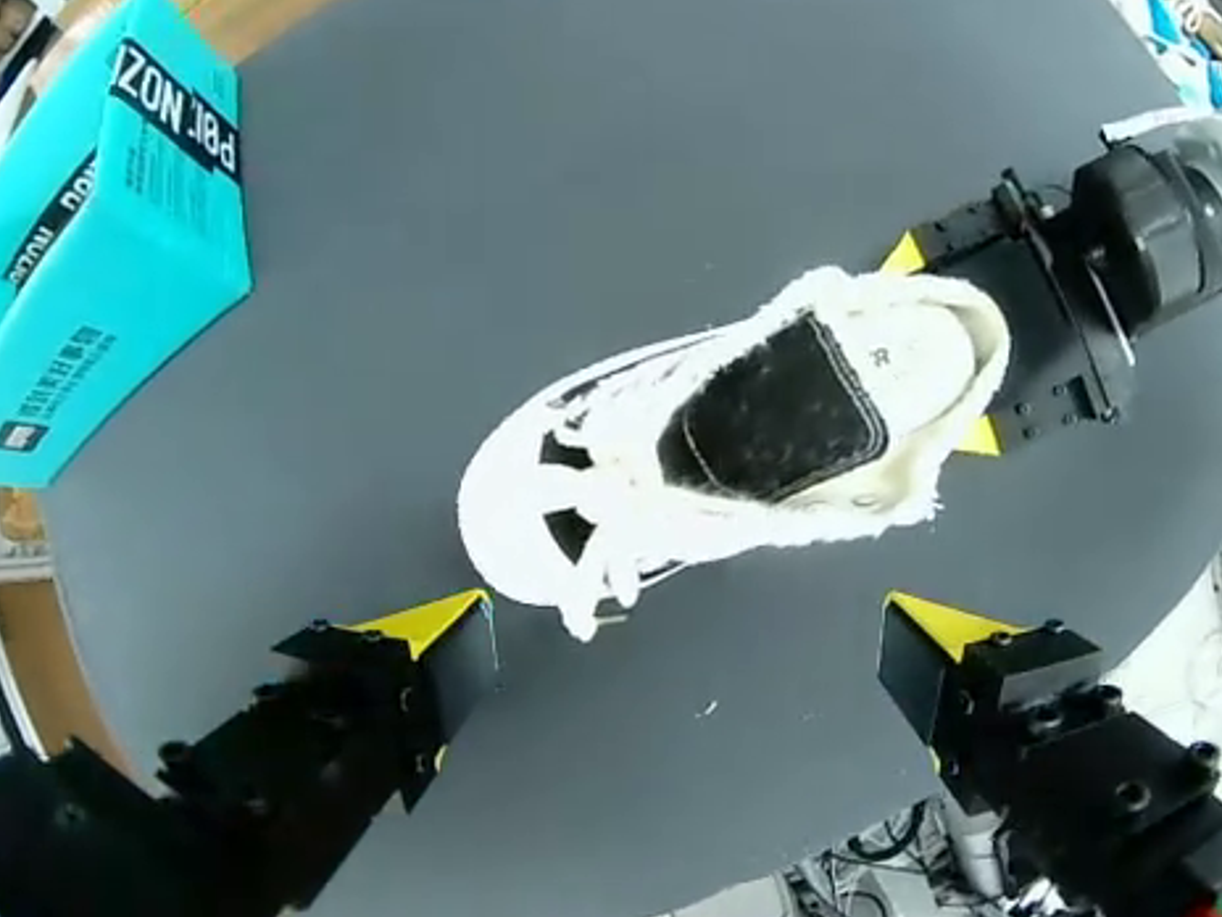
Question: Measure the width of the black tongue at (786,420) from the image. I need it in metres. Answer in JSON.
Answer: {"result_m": 0.048}

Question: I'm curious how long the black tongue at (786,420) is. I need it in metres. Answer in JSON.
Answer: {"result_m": 0.067}

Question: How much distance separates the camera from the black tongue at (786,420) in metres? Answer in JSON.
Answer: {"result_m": 0.176}

